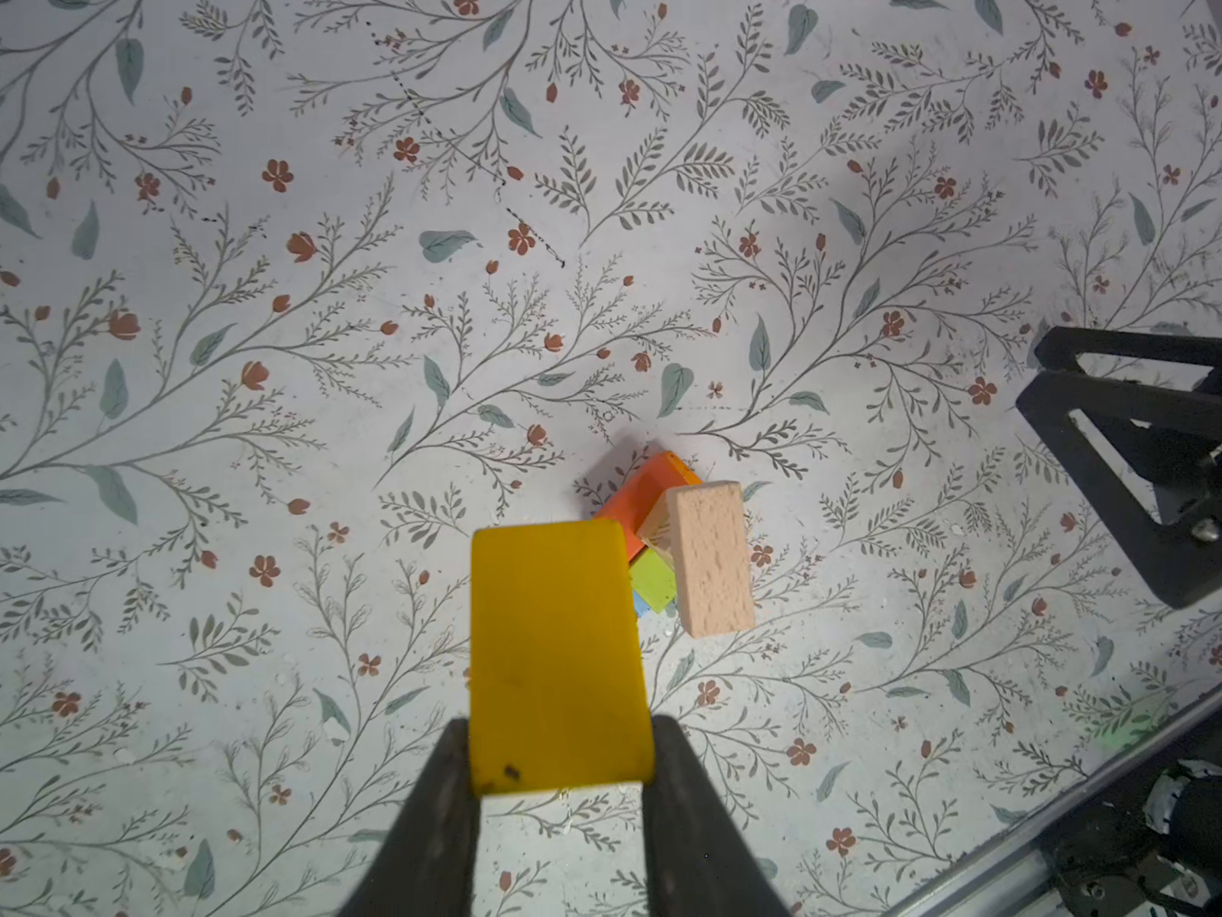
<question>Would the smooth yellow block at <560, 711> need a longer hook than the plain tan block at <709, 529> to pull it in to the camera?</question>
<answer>no</answer>
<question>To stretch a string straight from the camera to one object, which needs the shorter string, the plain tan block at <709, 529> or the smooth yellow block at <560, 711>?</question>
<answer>the smooth yellow block</answer>
